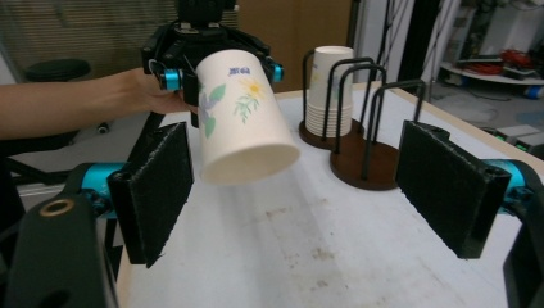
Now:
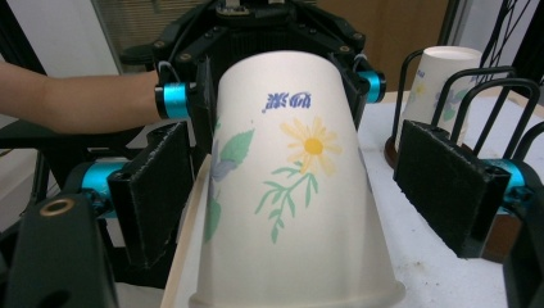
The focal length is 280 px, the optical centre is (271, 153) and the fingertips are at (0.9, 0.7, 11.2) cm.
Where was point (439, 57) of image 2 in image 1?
[325, 53]
